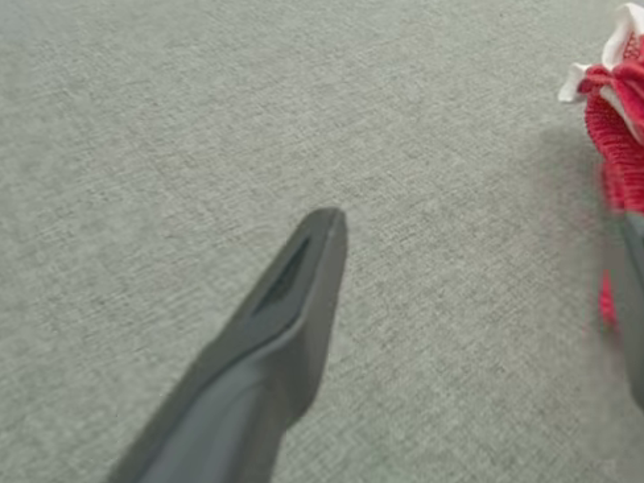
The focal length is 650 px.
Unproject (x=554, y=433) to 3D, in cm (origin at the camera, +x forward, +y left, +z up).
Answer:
(14.2, -5.2, -4.4)

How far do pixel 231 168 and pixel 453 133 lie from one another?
76 mm

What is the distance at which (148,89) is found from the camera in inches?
9.21

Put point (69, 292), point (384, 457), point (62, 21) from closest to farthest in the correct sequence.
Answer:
point (384, 457), point (69, 292), point (62, 21)

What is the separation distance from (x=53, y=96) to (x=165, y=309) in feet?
0.34

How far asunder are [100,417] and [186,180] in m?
0.08

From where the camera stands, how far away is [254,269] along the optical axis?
0.566ft

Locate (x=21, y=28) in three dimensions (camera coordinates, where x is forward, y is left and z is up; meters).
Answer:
(0.268, 0.113, 0.082)

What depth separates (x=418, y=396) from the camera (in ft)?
0.48

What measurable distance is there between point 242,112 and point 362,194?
5.7 centimetres

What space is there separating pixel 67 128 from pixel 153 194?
0.04 meters

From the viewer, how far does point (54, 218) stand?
0.18 metres

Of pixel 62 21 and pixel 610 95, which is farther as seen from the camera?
pixel 62 21

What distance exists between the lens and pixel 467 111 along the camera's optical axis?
0.763ft

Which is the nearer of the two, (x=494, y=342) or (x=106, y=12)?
(x=494, y=342)

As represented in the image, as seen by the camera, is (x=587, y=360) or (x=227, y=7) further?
(x=227, y=7)

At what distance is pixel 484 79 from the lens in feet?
0.83

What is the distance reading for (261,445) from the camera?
3.08 inches

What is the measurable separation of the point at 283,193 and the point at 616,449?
0.371 feet

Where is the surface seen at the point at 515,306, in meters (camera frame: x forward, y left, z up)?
(0.166, -0.051, -0.018)

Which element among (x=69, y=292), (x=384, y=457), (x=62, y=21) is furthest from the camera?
(x=62, y=21)

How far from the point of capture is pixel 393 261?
0.18 meters

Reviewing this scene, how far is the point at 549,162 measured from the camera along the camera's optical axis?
0.699 feet
